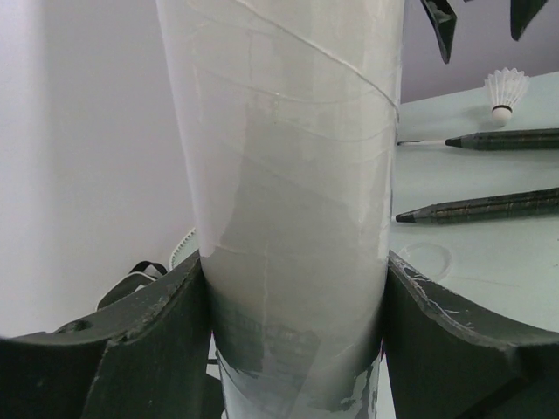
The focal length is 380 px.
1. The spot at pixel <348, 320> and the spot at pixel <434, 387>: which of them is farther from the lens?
the spot at pixel <348, 320>
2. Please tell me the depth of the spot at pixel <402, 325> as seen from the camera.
~10.8 cm
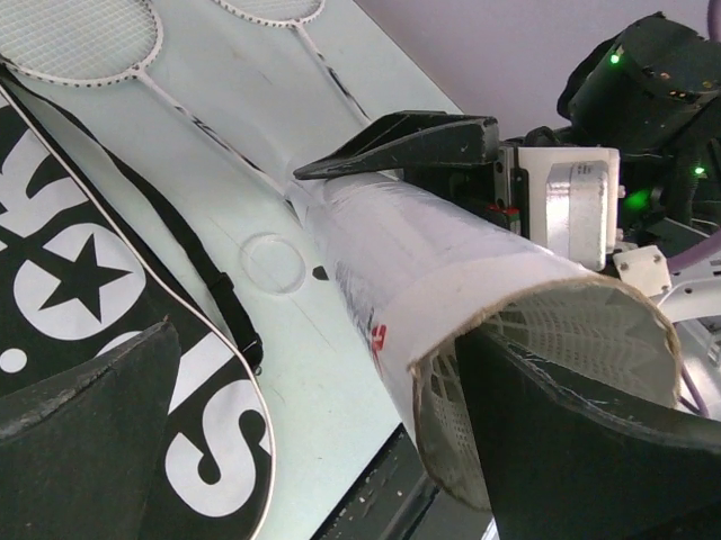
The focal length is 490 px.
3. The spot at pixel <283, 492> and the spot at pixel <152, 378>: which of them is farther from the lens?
the spot at pixel <283, 492>
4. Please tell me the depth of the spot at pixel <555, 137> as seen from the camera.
~29.6 cm
